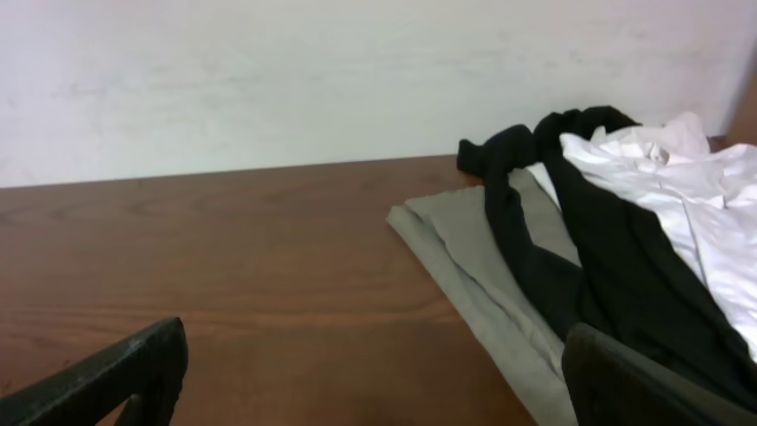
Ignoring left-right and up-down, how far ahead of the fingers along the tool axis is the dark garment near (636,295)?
Still 174 mm.
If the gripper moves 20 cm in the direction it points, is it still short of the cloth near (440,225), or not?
yes
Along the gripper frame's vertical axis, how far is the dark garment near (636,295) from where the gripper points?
Go 113 mm down.
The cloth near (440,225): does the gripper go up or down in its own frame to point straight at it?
The gripper should go down.
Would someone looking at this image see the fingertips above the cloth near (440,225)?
No.
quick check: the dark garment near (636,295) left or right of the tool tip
Hmm, right.
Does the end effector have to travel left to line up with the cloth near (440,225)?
no
